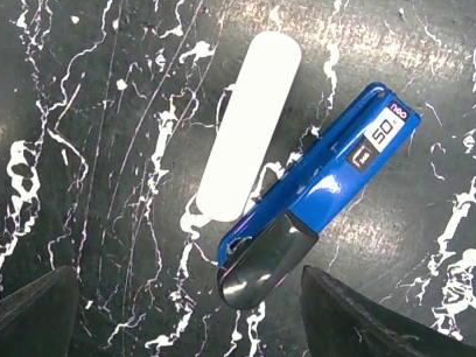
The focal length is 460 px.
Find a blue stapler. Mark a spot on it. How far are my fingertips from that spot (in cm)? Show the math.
Where the fingertips would meet: at (187, 277), depth ≈ 14.9 cm
Blue stapler: at (270, 240), depth ≈ 24.9 cm
Ahead = object depth - fingertip depth = 24.9 - 14.9 = 10.0 cm
Right of the fingertips ≈ 4.4 cm
Down from the fingertips ≈ -0.7 cm
Distance = √(ahead² + right² + down²) = √(10.0² + 4.4² + (-0.7)²) = 10.9 cm
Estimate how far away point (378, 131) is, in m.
0.239
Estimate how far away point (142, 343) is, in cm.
35.4
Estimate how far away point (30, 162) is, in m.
0.323
